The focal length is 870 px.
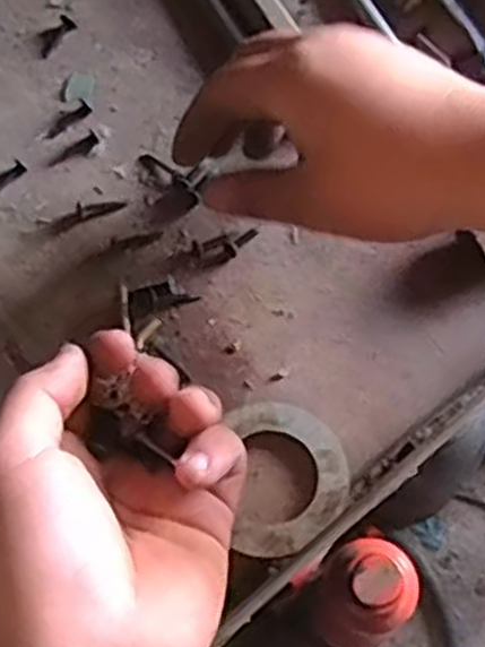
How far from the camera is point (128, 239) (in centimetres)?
44.7

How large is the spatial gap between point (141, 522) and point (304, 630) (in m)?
0.395

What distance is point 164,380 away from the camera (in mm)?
325

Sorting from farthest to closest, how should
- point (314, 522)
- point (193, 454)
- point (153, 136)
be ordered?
point (153, 136) → point (314, 522) → point (193, 454)

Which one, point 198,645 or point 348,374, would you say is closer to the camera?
point 198,645

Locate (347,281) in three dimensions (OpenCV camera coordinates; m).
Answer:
(0.053, -0.021, 0.435)

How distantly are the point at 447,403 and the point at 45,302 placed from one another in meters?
0.203

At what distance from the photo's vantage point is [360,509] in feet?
1.307

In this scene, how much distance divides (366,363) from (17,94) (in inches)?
9.77

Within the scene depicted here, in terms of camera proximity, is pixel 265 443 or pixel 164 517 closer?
pixel 164 517

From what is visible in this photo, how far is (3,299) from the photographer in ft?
1.428

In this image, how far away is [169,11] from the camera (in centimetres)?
51.5

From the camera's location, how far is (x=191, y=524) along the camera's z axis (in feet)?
1.043

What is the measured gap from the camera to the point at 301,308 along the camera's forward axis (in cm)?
43.0

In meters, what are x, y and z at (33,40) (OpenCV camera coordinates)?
(-0.121, -0.164, 0.508)

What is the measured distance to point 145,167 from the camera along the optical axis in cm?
46.7

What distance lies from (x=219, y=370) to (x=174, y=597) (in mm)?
151

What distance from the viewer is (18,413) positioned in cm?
30.1

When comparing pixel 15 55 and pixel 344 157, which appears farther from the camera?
pixel 15 55

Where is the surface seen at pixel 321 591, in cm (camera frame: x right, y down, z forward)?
(6.2, 20.8, 67.2)

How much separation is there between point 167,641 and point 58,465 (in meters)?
0.066

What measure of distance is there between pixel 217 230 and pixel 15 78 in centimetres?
15.5

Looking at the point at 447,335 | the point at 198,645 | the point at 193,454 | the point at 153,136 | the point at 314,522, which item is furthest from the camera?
the point at 153,136
